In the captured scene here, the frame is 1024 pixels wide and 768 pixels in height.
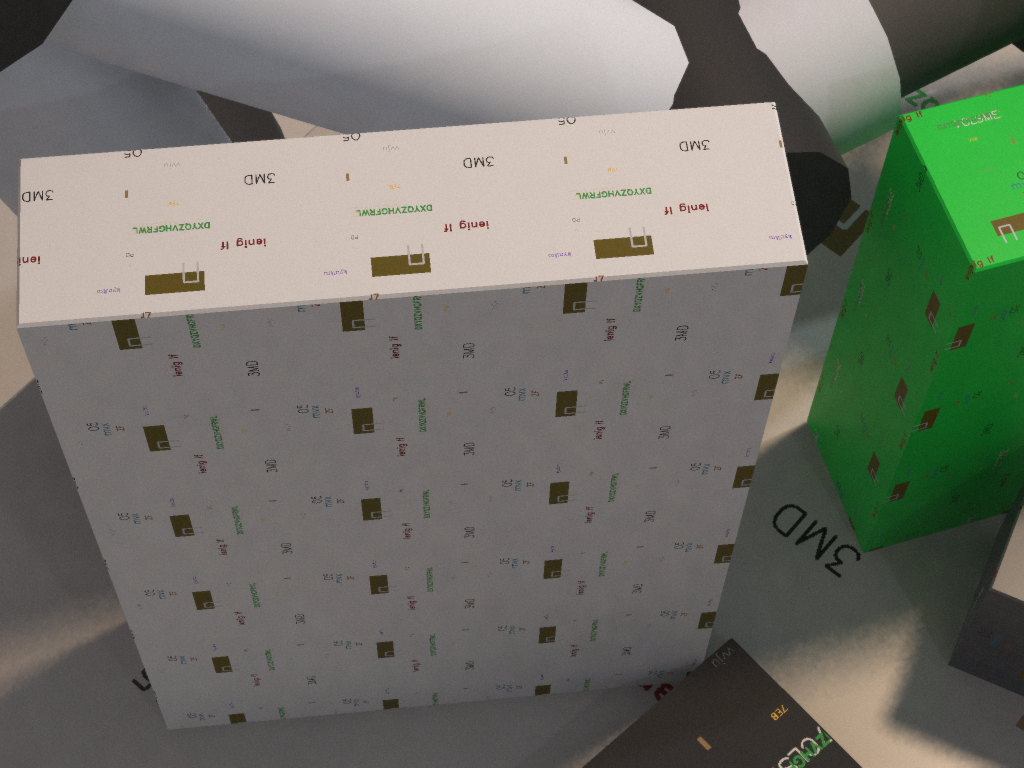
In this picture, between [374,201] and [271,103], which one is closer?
[374,201]

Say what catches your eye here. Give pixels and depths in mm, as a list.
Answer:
- box (415, 399): 560 mm

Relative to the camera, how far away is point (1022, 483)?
30.90 inches

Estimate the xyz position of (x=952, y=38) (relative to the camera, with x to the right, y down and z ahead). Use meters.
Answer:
(0.149, -0.117, 0.708)

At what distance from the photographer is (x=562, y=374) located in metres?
0.556

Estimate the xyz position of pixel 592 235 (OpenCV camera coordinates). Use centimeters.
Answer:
(2.0, -3.7, 52.2)

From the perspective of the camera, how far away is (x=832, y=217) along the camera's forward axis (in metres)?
0.707

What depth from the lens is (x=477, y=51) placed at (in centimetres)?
61.3

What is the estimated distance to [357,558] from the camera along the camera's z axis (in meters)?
0.646

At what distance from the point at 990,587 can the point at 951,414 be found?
6.2 cm

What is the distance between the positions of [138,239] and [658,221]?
0.130m

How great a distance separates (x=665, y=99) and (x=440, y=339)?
0.166 meters

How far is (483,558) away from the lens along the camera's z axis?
655 millimetres

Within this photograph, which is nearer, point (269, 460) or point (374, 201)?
point (374, 201)

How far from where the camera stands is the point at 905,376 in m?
0.702

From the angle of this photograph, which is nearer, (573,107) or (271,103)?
(271,103)

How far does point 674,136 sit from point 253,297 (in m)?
0.116

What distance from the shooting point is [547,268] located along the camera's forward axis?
0.517 meters
